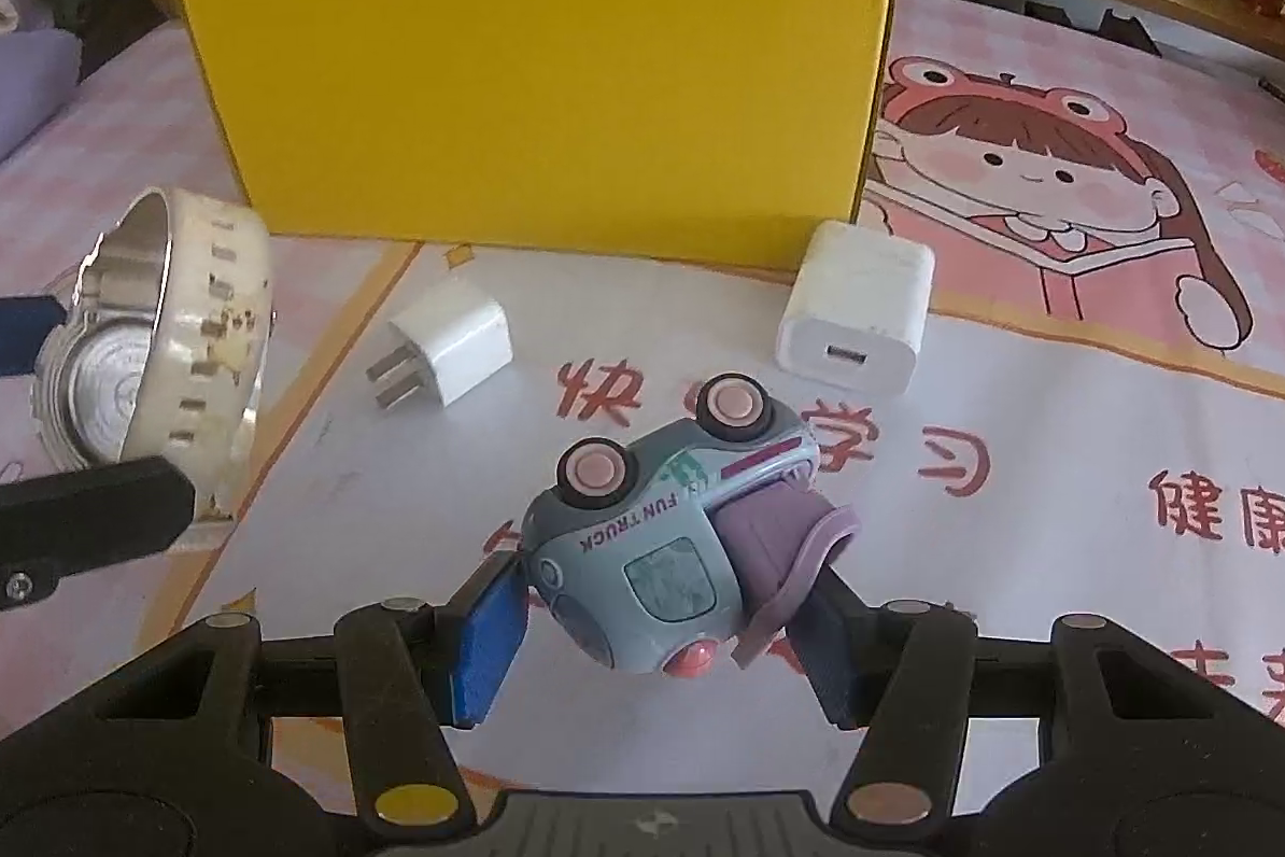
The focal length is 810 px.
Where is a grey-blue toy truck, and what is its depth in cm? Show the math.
Location: (668, 536)
Edge pixels: (548, 609), (814, 477)
Apparent size = √((814 − 548)² + (609 − 477)²) = 297 px
Physical size ≈ 5.1 cm
Distance from the camera = focal length × physical size / apparent size = 810 × 5.1 / 297 = 13.9 cm
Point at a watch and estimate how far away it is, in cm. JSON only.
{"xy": [163, 342], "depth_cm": 11.2}
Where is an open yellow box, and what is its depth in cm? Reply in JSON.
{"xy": [550, 95], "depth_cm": 24.2}
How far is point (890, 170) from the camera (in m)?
0.333
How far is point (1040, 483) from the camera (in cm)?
22.4
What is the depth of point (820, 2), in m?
0.207
